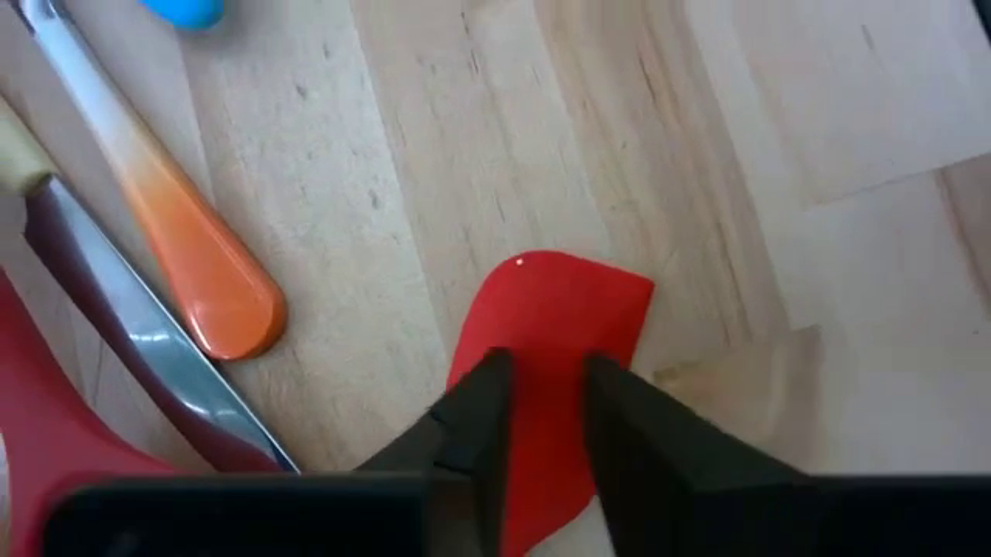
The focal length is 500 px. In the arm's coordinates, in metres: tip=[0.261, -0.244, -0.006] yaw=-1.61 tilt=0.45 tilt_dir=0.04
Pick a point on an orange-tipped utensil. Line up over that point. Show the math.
Orange-tipped utensil: at (225, 291)
Where the gripper would land: (546, 370)
Error right in the picture ≈ -0.066 m
Error up in the picture ≈ 0.015 m
Picture right, in the arm's axes = (cos(yaw), sin(yaw)) = (cos(-1.61), sin(-1.61)) = (-0.039, -0.999)
Picture up, in the arm's axes = (-sin(yaw), cos(yaw)) = (0.999, -0.039)
Move = error right × picture right + error up × picture up = -0.066 × (-0.039, -0.999) + 0.015 × (0.999, -0.039) = (0.018, 0.065) m
Target = tip + move = (0.261, -0.244) + (0.018, 0.065) = (0.279, -0.179) m
Length of the move = √(0.018² + 0.065²) = 0.067 m
Lined up already (within 0.02 m)? 0.067 ≥ 0.02, so no
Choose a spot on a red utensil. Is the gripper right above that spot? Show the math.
Red utensil: at (67, 454)
Where the gripper would land: (546, 370)
Error right in the picture ≈ -0.092 m
Error up in the picture ≈ -0.016 m
Picture right, in the arm's axes = (cos(yaw), sin(yaw)) = (cos(-1.61), sin(-1.61)) = (-0.039, -0.999)
Picture up, in the arm's axes = (-sin(yaw), cos(yaw)) = (0.999, -0.039)
Move = error right × picture right + error up × picture up = -0.092 × (-0.039, -0.999) + (-0.016) × (0.999, -0.039) = (-0.012, 0.093) m
Target = tip + move = (0.261, -0.244) + (-0.012, 0.093) = (0.249, -0.151) m
Length of the move = √((-0.012)² + 0.093²) = 0.094 m
Lined up (within 0.02 m)? 0.094 ≥ 0.02, so no
